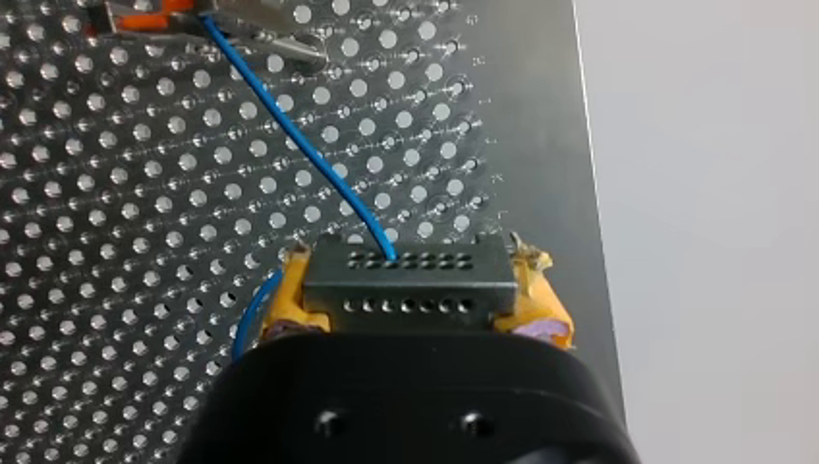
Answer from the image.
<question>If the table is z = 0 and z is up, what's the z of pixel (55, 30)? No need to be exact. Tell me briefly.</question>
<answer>Pixel (55, 30) is 0 cm above the table.</answer>
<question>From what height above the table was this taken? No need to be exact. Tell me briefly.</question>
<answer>The lens's height over the table is 32 cm.</answer>
